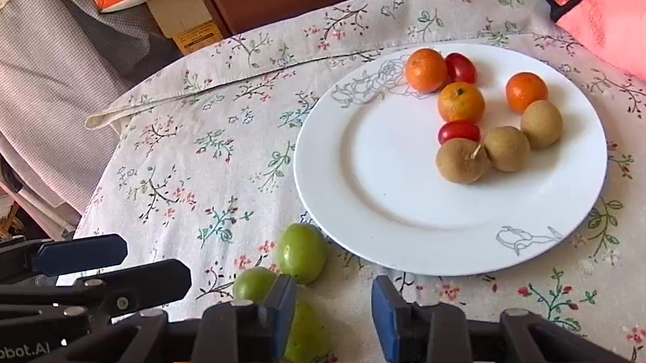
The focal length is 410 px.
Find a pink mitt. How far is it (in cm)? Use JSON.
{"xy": [622, 31], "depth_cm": 25.7}
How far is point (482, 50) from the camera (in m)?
0.296
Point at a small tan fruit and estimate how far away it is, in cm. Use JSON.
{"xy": [505, 144], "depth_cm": 21.6}
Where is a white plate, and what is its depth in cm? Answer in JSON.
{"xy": [370, 181], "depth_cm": 25.8}
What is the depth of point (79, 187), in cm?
59.6
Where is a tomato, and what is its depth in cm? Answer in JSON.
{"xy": [459, 129], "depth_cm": 24.2}
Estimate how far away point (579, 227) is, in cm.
19.9
